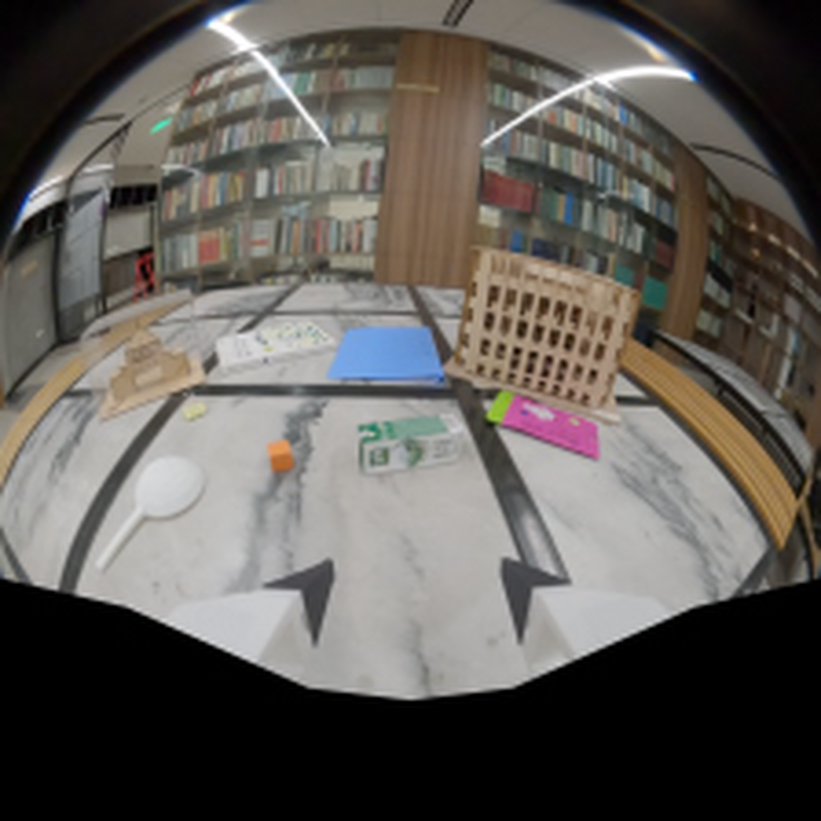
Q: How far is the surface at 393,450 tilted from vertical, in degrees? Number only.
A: 2
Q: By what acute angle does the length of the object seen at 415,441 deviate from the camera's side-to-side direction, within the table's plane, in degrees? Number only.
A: 18
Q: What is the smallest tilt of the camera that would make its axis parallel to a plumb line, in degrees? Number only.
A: 59
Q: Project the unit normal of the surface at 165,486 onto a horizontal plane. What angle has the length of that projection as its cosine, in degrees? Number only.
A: 84
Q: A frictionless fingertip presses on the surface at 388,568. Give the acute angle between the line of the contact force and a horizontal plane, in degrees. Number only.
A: 90
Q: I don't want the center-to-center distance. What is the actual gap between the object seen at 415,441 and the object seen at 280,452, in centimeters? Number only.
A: 8.8
